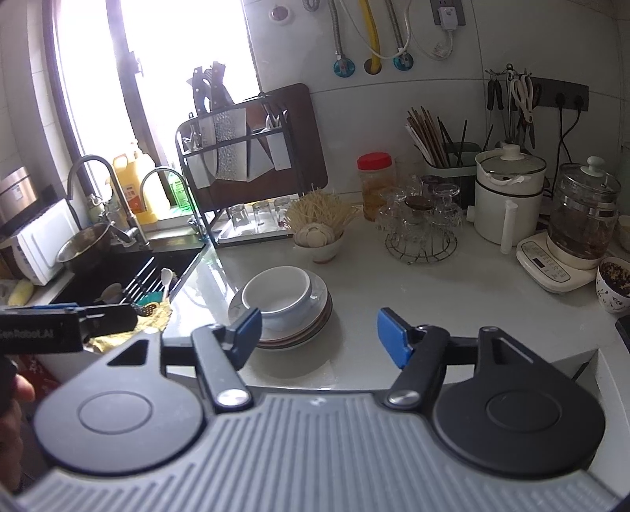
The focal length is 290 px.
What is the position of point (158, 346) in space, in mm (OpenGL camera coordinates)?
(-48, -32, -73)

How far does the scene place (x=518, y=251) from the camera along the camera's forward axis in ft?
1.65

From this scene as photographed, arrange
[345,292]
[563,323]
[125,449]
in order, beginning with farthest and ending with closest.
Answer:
1. [345,292]
2. [563,323]
3. [125,449]

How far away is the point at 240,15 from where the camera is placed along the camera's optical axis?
0.63 metres

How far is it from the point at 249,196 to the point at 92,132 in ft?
3.22

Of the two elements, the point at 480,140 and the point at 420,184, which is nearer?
the point at 420,184

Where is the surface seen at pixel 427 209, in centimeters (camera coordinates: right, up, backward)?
(20.5, 6.0, -52.6)

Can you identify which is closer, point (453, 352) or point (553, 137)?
point (453, 352)

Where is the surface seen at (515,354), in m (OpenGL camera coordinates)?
(0.059, -0.034, -0.069)

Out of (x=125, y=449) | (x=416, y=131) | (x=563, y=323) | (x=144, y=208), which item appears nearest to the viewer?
(x=125, y=449)

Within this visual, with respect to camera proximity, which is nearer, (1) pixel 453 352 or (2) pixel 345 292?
(1) pixel 453 352

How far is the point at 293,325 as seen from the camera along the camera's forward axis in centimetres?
44.8

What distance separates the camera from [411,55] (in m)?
0.62

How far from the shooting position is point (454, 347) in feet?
0.27

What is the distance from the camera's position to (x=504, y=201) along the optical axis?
0.52 meters

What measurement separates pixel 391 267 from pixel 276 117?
44.5cm

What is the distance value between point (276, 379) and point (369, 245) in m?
0.39

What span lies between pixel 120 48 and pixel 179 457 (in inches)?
50.31

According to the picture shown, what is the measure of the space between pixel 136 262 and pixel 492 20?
1.43m

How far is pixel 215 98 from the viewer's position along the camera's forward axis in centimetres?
60.0

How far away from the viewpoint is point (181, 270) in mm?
891

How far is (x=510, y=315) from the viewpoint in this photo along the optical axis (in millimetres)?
421

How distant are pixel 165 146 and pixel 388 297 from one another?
3.223ft
